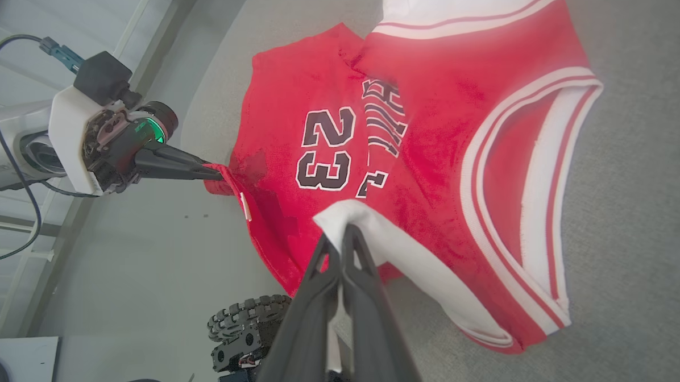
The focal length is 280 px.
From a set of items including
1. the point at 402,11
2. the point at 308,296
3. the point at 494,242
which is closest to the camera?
the point at 308,296

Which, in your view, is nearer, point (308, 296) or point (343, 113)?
point (308, 296)

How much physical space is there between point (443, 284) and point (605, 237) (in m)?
0.100

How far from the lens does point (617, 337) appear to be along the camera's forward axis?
13.9 centimetres

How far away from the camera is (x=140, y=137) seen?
29.2cm

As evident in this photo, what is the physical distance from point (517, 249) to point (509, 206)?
2.7 centimetres

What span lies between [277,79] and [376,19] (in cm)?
14.3

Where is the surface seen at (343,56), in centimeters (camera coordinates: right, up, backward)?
(0.4, 14.7, -30.4)

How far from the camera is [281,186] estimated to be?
0.311m

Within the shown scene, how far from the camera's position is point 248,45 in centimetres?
45.1

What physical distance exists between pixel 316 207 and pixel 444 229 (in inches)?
4.82

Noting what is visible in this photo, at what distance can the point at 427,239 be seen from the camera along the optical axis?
20.4cm

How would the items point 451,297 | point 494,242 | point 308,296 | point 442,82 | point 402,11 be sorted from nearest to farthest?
point 308,296
point 451,297
point 494,242
point 442,82
point 402,11

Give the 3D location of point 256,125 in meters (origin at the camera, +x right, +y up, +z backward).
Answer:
(-0.108, 0.085, -0.365)

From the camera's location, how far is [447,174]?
206 mm

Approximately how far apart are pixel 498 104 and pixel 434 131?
0.047 meters

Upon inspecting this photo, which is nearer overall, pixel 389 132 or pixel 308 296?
pixel 308 296

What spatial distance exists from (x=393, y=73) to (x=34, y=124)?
13.28 inches

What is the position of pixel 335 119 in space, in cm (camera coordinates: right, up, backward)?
(-0.4, 7.4, -29.1)

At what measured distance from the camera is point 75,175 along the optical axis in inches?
9.97

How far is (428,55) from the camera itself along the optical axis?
24.3 cm

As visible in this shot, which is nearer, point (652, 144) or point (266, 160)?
point (652, 144)

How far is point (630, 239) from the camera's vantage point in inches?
5.68
